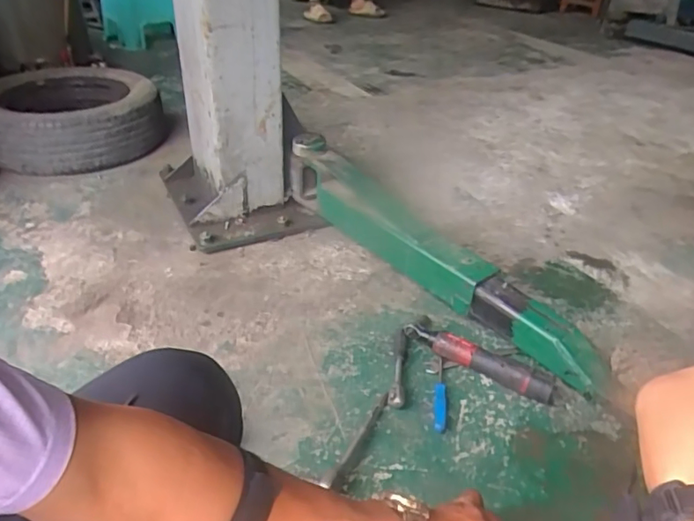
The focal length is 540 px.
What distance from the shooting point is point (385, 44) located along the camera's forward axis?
2.681 m

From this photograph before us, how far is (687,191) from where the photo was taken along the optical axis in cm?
164.7

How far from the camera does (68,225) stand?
1.323m

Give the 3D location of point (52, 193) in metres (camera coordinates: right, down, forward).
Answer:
(-0.802, -0.183, 1.462)

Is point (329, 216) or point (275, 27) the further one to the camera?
point (329, 216)

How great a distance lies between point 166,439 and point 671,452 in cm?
40.1

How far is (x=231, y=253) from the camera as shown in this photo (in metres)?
1.309

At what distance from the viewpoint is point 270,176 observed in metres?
1.340

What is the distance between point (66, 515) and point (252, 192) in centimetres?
106.9

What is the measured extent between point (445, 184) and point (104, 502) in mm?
1473

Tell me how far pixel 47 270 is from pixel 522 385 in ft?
3.362

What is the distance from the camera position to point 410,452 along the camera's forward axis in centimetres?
86.0

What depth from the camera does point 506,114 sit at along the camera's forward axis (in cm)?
208.6

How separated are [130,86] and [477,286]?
1275 mm

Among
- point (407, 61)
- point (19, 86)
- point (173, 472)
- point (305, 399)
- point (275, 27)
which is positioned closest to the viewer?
point (173, 472)

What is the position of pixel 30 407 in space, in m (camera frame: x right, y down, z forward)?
(-0.159, 0.074, 0.270)

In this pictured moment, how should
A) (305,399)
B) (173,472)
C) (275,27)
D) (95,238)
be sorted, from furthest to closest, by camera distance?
(95,238), (275,27), (305,399), (173,472)

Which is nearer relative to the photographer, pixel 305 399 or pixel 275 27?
pixel 305 399

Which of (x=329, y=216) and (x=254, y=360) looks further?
(x=329, y=216)

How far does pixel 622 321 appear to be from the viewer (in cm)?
114.5

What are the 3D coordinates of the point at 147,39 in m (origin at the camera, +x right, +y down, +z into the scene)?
(-0.922, -1.024, 2.482)

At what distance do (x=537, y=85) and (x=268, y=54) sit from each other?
6.023 feet

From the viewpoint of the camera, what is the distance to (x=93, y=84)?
169.9cm
